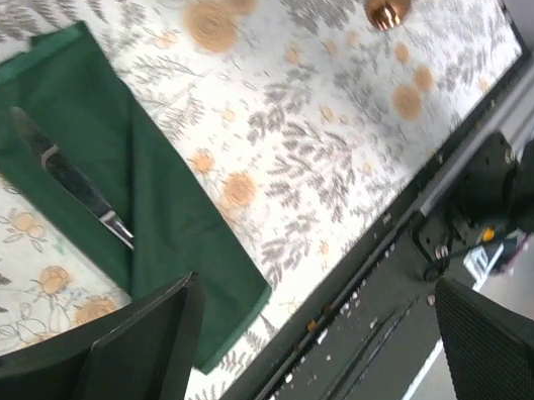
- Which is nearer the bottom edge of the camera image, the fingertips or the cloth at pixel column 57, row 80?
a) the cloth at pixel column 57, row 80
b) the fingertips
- b
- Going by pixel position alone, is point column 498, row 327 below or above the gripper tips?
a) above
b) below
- b
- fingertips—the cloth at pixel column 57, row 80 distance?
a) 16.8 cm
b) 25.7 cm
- b
